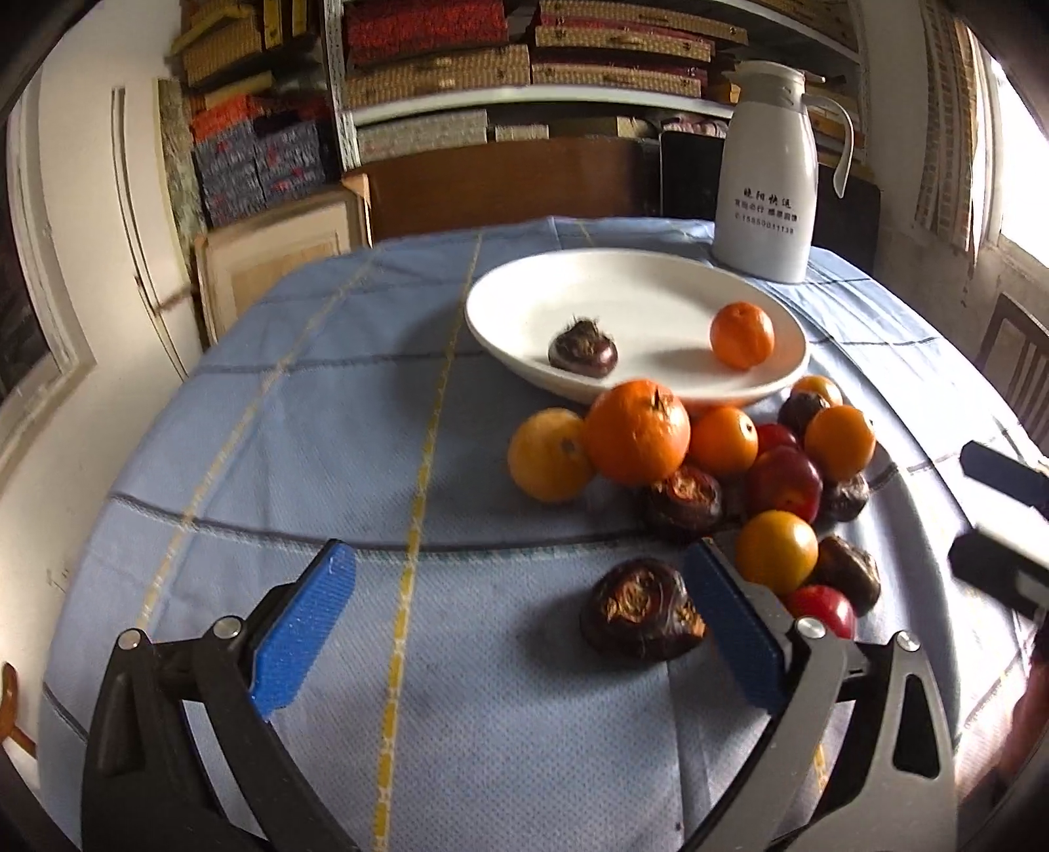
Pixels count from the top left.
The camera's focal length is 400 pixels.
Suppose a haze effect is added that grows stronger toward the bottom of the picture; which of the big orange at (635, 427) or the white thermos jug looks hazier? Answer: the big orange
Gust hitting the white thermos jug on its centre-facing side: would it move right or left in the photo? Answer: right
